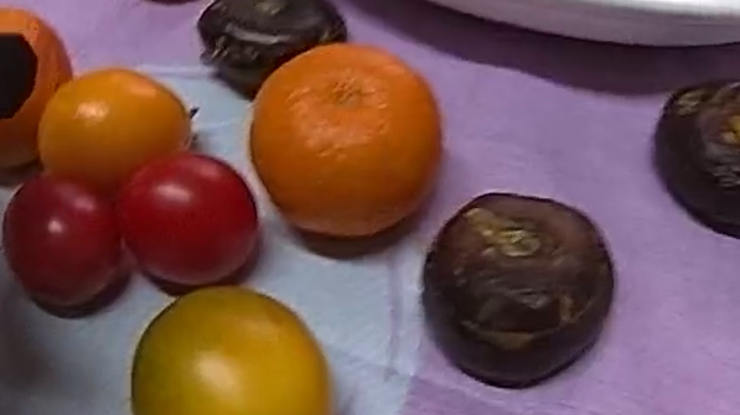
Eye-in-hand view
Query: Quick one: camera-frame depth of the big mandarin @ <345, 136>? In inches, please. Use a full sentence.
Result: Along the camera's viewing axis, the big mandarin @ <345, 136> is 6.3 inches out.
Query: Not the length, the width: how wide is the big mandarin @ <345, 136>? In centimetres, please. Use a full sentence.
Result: The real-world width of the big mandarin @ <345, 136> is close to 4.3 centimetres.
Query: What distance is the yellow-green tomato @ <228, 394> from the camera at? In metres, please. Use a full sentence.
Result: Seen from the camera, the yellow-green tomato @ <228, 394> lies at a depth of 0.123 metres.
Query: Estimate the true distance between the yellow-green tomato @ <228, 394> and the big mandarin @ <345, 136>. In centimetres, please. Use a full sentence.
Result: Taking depth into account, the yellow-green tomato @ <228, 394> and the big mandarin @ <345, 136> are 6.5 centimetres apart.
